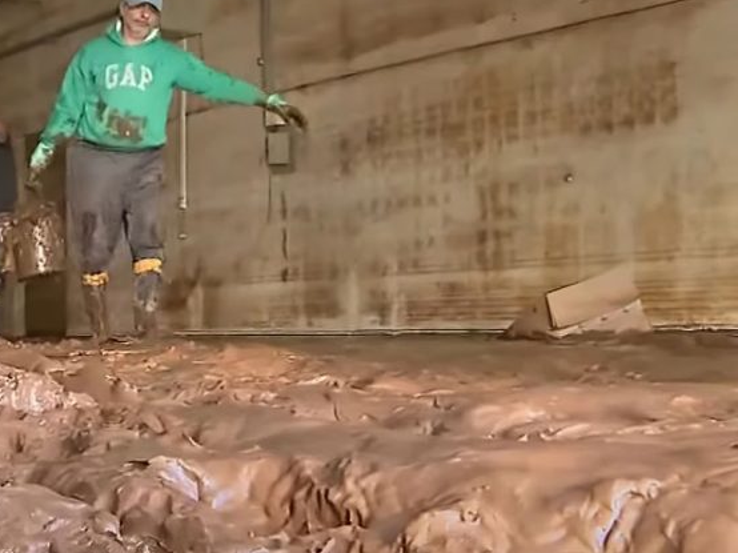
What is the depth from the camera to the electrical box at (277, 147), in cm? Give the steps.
Edge pixels: (279, 130), (279, 166)
True span across the view ≈ 20.4 cm
Apparent span = 166 − 130 = 36 px
Focal length ≈ 1180 px
Depth = focal length × true span / apparent span = 1180 × 20.4 / 36 = 668.7 cm
